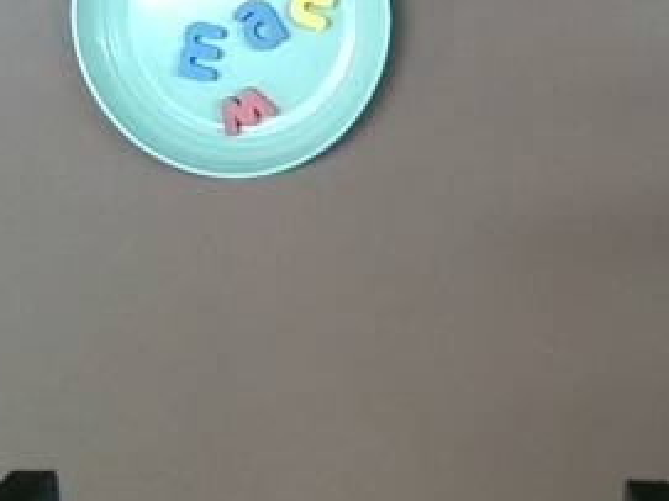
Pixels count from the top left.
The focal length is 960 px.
### What distance is the spot at pixel x=635, y=383 from the camera at in centimetres? Use a full sentence.
The spot at pixel x=635, y=383 has a depth from the camera of 66 centimetres.

### How far does the camera sit from the spot at pixel x=499, y=122 in centimetres? Use a full sentence.
The depth at the spot at pixel x=499, y=122 is 62 centimetres.

### what depth is the spot at pixel x=191, y=70 at
Measure in centimetres. Use a full sentence.
The spot at pixel x=191, y=70 is at a depth of 62 centimetres.

